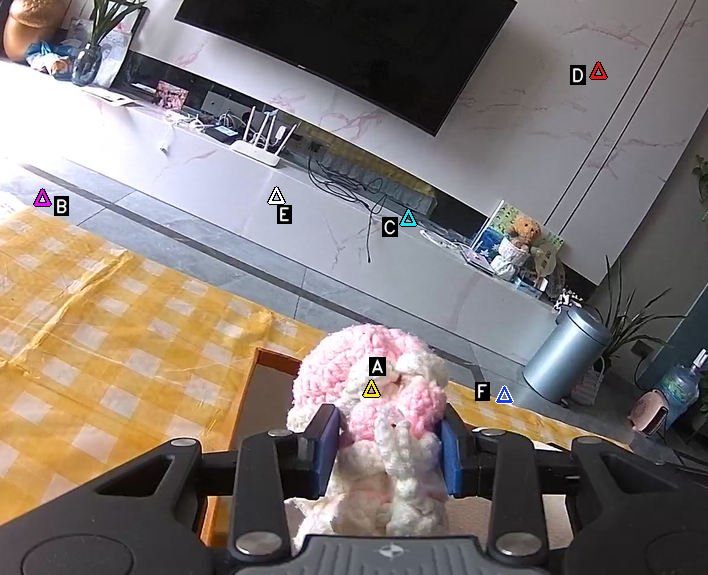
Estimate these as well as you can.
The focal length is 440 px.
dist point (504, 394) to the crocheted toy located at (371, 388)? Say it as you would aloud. One hundred sixty-three centimetres
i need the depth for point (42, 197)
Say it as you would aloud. One hundred twenty-two centimetres
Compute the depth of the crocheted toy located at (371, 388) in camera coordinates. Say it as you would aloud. Fourteen centimetres
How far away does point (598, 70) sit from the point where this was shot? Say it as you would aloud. One hundred sixty centimetres
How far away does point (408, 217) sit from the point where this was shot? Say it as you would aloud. One hundred eighty-seven centimetres
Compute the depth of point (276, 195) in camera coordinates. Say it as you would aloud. One hundred sixty-two centimetres
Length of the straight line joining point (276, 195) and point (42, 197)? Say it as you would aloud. Eighty-seven centimetres
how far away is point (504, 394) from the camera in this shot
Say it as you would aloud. One hundred sixty-two centimetres
